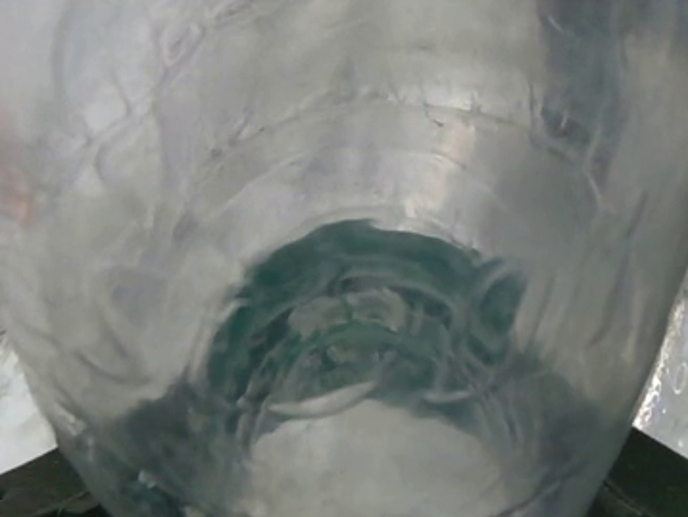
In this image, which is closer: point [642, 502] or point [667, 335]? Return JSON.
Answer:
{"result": "point [642, 502]"}
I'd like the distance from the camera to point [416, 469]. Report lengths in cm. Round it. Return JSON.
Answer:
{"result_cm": 6}
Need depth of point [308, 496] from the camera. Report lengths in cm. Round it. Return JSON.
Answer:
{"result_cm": 6}
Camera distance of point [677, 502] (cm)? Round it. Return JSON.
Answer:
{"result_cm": 7}
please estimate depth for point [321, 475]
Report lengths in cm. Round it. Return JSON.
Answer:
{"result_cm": 6}
